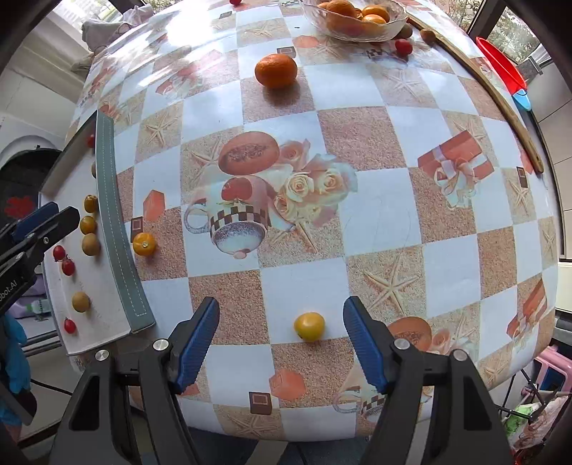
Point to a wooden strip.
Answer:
(508, 118)

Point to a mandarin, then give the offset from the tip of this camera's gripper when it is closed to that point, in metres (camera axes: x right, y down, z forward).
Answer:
(276, 70), offset (-0.005, -0.184, 0.014)

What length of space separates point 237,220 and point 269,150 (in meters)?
0.064

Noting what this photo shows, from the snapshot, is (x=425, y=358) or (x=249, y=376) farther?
(x=249, y=376)

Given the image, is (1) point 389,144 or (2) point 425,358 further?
(1) point 389,144

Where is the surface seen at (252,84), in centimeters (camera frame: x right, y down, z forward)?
(-2.8, -16.0, 17.6)

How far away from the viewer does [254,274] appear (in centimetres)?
16.9

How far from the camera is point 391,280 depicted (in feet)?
0.501

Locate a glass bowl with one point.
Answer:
[393,24]

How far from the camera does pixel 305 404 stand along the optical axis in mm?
151

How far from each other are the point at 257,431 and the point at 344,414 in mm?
85

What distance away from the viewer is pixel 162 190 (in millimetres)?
186

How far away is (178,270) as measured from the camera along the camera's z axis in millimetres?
180

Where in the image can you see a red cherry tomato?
[403, 47]

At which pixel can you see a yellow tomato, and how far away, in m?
[309, 326], 0.147 m

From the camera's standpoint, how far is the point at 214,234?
0.577 feet

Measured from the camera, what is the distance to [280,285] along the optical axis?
0.166 metres

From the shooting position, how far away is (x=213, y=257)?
0.175 m

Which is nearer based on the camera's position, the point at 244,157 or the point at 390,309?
the point at 390,309

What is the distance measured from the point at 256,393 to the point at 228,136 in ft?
0.754

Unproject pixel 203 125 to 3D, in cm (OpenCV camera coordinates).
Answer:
(-7.5, -11.6, 18.2)

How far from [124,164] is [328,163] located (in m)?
0.226
